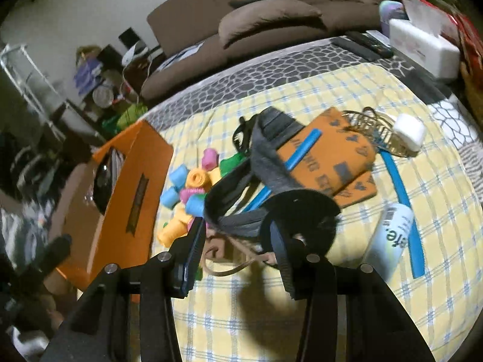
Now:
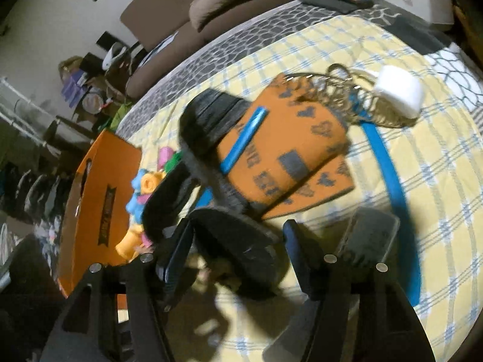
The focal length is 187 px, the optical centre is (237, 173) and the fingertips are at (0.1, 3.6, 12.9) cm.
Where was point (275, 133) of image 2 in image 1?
[330, 149]
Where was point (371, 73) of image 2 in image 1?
[390, 117]
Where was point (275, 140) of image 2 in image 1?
[329, 154]
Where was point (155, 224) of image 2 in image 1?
[216, 213]
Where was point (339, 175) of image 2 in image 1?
[369, 183]
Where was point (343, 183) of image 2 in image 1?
[371, 189]
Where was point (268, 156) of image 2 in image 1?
[324, 165]
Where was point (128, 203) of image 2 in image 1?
[162, 195]
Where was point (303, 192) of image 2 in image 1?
[343, 194]
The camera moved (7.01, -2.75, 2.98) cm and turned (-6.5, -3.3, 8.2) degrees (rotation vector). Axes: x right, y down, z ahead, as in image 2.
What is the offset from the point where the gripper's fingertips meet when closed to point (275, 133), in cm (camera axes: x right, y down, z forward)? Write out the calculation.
In image 1: (330, 149)
Lens distortion: too large to triangulate
Estimated depth ≈ 13.1 cm
Right of the camera ≈ 2.8 cm
Down from the camera ≈ -2.9 cm
Offset = (right, down, depth) − fingertips = (2.8, -2.9, 13.1) − (0.1, 3.6, 12.9) = (2.7, -6.5, 0.2) cm
Between the fingers? no
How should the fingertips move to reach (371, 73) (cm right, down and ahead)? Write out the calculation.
In image 1: (390, 117)
Lens distortion: too large to triangulate
Estimated depth ≈ 12.8 cm
Right of the camera ≈ 13.1 cm
Down from the camera ≈ -9.8 cm
Offset = (right, down, depth) − fingertips = (13.1, -9.8, 12.8) − (0.1, 3.6, 12.9) = (13.0, -13.4, -0.1) cm
Between the fingers? no
